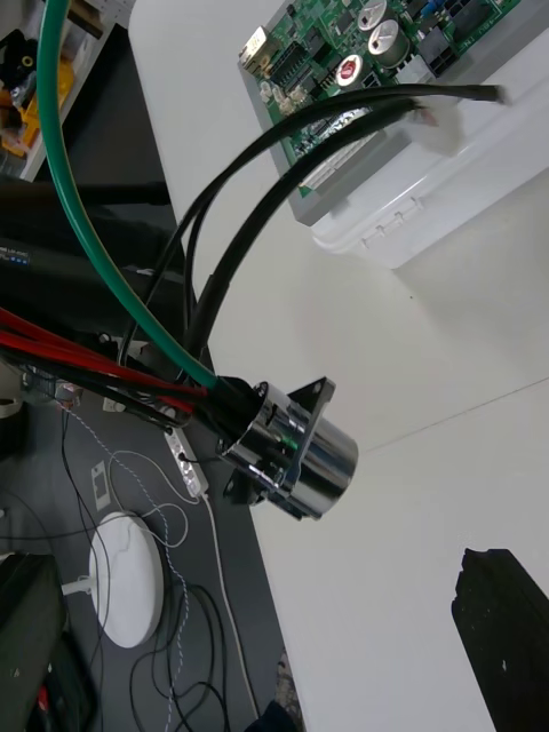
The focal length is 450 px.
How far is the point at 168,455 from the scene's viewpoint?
7.849ft

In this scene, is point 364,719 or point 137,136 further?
point 137,136

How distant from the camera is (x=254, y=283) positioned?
528 mm

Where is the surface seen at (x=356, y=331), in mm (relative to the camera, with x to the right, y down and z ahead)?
(81, -32, 427)

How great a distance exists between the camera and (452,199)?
1.075ft

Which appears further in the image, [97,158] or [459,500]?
[97,158]

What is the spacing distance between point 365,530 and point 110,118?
104.83 inches

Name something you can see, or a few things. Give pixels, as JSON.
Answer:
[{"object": "socket", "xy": [294, 453]}, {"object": "green circuit board", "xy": [342, 63]}]

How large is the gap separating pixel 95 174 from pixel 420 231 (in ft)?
8.325

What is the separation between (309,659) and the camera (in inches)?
16.86

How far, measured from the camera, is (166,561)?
91.65 inches

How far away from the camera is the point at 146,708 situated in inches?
91.10

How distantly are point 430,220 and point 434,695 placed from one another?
371 mm

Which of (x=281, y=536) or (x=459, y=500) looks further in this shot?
(x=281, y=536)

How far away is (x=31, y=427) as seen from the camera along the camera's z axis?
3.594 meters

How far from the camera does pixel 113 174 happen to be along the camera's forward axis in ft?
7.539

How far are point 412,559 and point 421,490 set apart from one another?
59 millimetres

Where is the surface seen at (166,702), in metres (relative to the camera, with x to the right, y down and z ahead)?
(-0.520, 1.693, 2.213)
